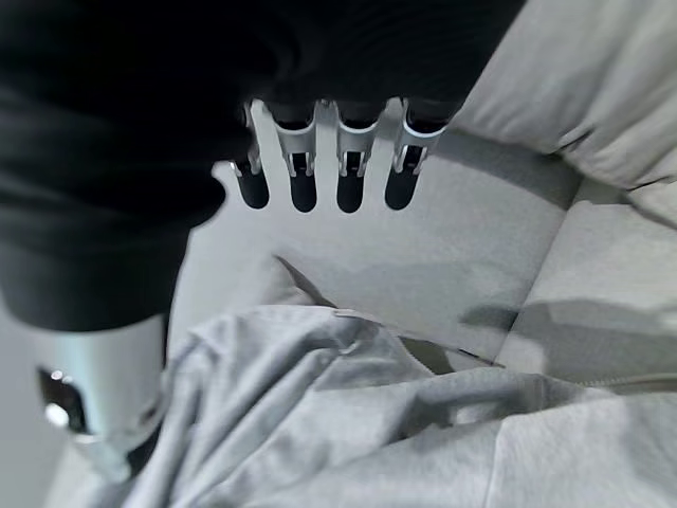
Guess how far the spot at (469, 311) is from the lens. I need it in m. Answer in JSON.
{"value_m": 0.316}
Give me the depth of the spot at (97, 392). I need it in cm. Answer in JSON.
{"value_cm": 6.1}
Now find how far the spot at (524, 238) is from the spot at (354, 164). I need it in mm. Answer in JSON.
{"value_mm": 224}
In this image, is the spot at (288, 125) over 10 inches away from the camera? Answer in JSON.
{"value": false}
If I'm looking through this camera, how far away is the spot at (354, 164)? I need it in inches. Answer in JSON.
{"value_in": 6.5}
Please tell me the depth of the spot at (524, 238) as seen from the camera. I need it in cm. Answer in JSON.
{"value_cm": 31.0}
